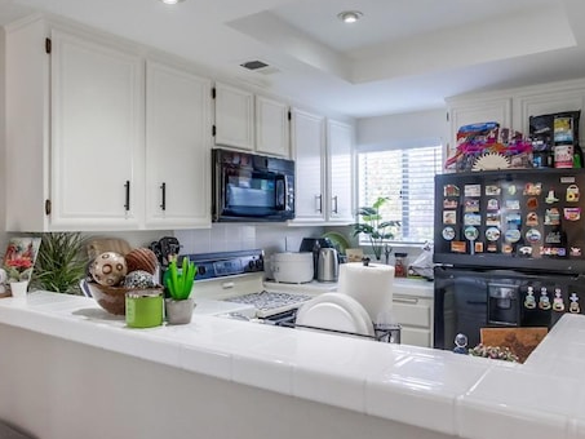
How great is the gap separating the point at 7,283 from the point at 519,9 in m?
2.79

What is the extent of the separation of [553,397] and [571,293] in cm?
205

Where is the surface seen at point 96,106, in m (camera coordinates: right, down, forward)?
(-0.93, -0.54, 2.36)

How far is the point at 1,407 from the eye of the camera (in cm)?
202

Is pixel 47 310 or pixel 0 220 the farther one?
pixel 0 220

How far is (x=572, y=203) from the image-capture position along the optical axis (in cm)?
267

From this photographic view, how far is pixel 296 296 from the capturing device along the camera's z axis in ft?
11.6

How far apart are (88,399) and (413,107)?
10.7ft

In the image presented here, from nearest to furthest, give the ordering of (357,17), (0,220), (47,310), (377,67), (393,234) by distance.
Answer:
(47,310) → (0,220) → (357,17) → (377,67) → (393,234)

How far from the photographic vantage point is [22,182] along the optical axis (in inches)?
87.9

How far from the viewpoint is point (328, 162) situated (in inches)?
161

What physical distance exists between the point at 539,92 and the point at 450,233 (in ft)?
3.62

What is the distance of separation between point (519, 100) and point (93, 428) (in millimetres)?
3081

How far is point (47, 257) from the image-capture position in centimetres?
234

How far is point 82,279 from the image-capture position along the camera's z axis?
96.1 inches

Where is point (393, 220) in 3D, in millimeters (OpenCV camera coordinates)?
(864, 6, 4330)

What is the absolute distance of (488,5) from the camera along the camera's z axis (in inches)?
101

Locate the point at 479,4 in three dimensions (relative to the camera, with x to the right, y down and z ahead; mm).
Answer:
(945, -1087, 2558)

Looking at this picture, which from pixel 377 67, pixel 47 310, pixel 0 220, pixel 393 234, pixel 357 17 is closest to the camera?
pixel 47 310

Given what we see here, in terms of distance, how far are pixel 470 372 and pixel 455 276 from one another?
81.6 inches

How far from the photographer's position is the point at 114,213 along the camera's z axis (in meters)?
2.44

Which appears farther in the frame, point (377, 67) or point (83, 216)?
point (377, 67)

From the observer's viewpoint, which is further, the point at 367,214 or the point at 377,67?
the point at 367,214
